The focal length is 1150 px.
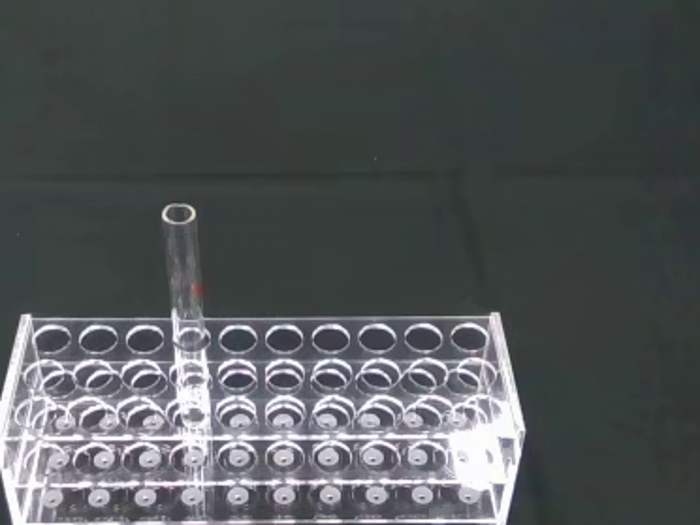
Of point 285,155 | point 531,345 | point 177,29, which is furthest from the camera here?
point 177,29

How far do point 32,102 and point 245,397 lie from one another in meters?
0.381

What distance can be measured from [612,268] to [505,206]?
0.283 feet

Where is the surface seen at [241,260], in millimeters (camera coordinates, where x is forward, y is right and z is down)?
(740, -70, -1)

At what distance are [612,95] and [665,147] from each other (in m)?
0.073

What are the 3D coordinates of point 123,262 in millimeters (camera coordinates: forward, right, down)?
(735, -146, 0)

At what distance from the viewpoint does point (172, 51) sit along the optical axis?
925 mm

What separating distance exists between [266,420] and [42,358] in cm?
12.2

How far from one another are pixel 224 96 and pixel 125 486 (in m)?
0.378

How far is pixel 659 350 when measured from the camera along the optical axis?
2.295ft

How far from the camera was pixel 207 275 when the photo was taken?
72.8cm

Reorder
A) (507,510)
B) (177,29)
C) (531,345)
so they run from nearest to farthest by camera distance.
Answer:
1. (507,510)
2. (531,345)
3. (177,29)

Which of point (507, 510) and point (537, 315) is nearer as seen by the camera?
point (507, 510)

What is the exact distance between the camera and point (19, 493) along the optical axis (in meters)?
0.568

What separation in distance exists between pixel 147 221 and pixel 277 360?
0.210 metres

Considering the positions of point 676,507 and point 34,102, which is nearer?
point 676,507

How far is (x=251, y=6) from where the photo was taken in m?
0.984

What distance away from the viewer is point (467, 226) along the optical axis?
776mm

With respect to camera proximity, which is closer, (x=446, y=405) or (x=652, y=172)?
(x=446, y=405)

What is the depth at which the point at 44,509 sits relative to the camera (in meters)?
0.587

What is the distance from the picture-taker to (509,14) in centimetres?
99.1

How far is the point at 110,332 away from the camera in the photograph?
60.9 cm

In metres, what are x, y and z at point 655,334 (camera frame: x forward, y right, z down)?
(0.709, 0.183, 0.043)
